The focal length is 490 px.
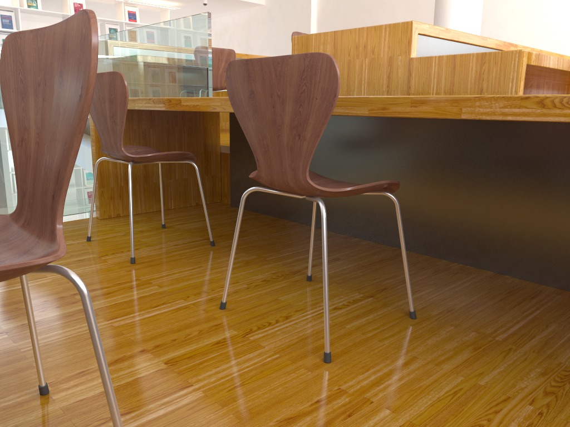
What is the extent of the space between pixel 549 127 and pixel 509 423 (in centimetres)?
103

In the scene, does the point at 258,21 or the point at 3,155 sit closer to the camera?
the point at 3,155

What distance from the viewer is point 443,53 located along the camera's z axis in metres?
2.38

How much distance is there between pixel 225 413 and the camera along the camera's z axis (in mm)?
947

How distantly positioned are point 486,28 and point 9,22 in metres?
6.63

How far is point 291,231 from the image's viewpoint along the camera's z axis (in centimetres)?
235

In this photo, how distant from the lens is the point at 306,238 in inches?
87.5

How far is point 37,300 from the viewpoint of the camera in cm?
148

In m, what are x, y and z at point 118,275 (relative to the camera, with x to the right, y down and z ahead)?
(-0.57, 0.21, 1.71)

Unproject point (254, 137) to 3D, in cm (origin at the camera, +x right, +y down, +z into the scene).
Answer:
(-8, -20, 126)

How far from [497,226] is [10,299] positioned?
1617 mm

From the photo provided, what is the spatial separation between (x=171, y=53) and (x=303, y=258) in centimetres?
197

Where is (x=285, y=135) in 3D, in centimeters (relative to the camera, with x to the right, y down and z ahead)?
(0, -19, 117)

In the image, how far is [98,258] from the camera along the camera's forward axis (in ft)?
6.19

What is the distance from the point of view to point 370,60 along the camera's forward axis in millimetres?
2334

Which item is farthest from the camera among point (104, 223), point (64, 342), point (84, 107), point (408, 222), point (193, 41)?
point (193, 41)

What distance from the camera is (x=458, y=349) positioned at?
3.98 ft

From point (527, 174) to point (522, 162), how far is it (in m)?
0.05

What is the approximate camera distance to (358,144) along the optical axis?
7.08 ft

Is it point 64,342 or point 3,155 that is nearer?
point 64,342

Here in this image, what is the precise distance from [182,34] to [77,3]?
5.84m

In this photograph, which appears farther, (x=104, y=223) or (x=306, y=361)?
(x=104, y=223)

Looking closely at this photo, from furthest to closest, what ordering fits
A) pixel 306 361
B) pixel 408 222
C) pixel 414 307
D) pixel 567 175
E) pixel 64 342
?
pixel 408 222, pixel 567 175, pixel 414 307, pixel 64 342, pixel 306 361
